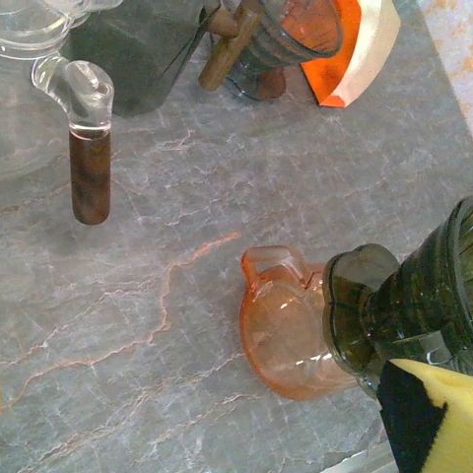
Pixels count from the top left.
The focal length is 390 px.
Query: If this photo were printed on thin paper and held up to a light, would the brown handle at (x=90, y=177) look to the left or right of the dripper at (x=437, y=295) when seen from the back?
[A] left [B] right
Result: B
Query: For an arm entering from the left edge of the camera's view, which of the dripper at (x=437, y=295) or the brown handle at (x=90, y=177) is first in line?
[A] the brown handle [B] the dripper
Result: A
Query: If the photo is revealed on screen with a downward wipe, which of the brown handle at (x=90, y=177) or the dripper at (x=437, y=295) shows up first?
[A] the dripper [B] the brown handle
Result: B
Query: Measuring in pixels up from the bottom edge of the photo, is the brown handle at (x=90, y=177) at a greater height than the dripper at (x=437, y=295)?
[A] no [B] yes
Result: B
